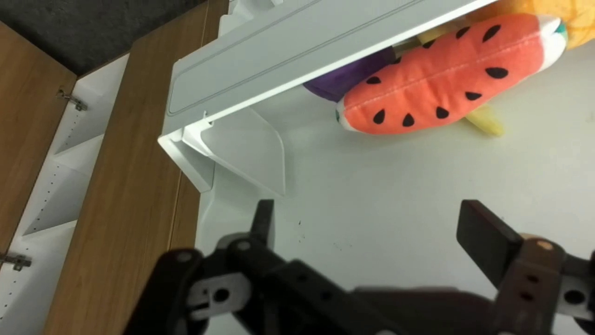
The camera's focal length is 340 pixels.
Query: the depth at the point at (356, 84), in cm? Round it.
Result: 25 centimetres
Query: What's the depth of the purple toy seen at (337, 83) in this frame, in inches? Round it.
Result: 10 inches
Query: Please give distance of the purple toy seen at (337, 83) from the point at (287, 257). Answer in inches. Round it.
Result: 7 inches
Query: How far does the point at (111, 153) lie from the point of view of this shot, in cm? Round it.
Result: 103 centimetres
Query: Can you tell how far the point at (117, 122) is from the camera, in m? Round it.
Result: 1.12 metres
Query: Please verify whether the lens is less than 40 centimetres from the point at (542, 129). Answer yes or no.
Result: yes
